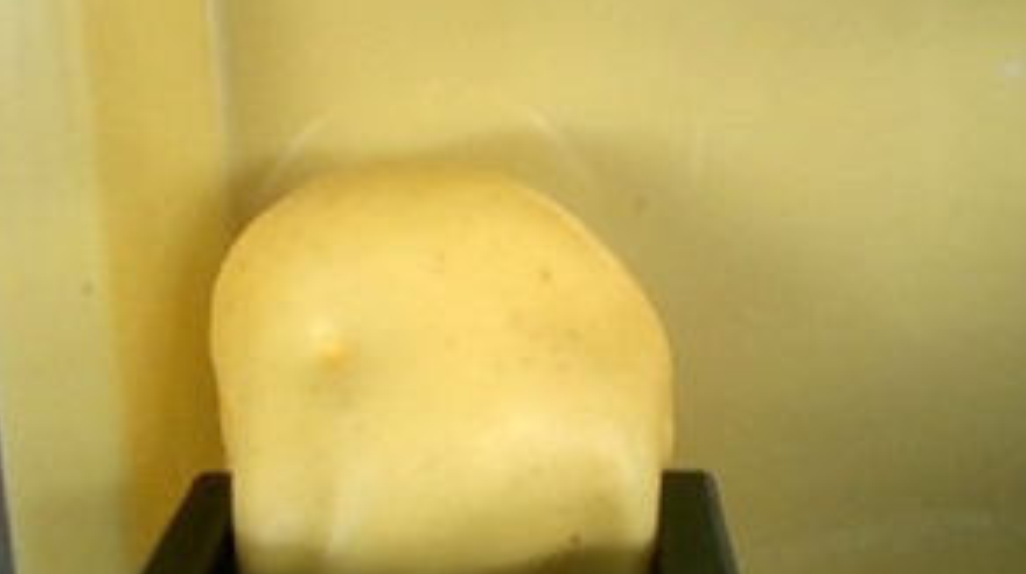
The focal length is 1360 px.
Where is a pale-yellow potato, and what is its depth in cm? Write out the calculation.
Location: (442, 372)
Edges: (239, 543), (661, 512)
Span in pixels = sqrt((661 - 239)**2 + (543 - 512)**2) = 423 px
True span ~ 4.5 cm
Depth = focal length * true span / span in pixels = 1360 * 4.5 / 423 = 14.5 cm
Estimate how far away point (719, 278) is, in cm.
19.2
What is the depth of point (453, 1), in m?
0.18
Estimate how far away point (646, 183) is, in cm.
18.9
